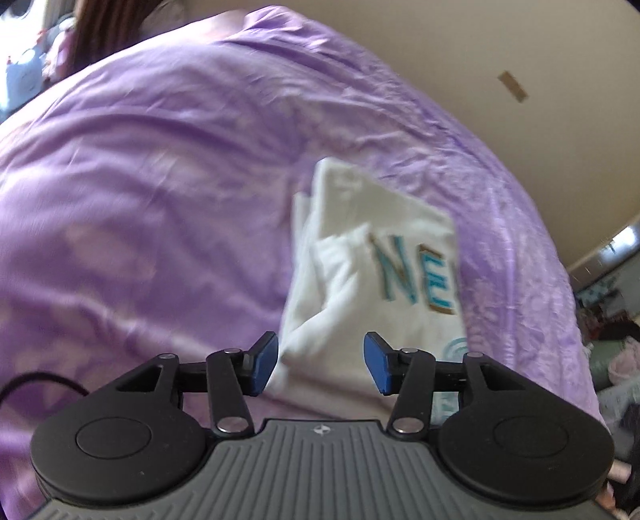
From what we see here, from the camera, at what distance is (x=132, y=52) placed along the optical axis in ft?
0.812

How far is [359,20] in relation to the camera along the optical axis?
4.176ft

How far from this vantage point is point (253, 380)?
0.093 metres

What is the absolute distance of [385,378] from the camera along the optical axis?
100 mm

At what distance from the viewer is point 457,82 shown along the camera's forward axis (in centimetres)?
145.8

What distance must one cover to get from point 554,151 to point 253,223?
2363 millimetres

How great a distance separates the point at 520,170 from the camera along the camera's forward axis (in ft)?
5.842

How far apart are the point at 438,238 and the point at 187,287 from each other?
32.0 cm

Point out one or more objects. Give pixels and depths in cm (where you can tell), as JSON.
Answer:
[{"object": "purple bedspread", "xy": [160, 180], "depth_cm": 20.8}, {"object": "small white T-shirt", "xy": [360, 280]}, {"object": "beige wall", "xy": [480, 60], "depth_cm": 130.6}]

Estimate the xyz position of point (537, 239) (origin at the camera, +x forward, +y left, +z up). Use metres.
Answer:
(0.823, -0.741, 0.093)

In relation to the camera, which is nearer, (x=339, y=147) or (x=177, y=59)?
(x=177, y=59)

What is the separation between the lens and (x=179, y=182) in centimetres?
22.2

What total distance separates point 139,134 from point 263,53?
1.097 feet

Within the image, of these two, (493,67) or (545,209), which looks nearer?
(493,67)

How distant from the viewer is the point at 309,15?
1278mm

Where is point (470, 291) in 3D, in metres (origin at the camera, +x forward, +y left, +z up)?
(0.453, -0.249, -0.041)

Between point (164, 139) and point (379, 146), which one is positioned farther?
point (379, 146)

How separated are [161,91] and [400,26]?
5.578 feet
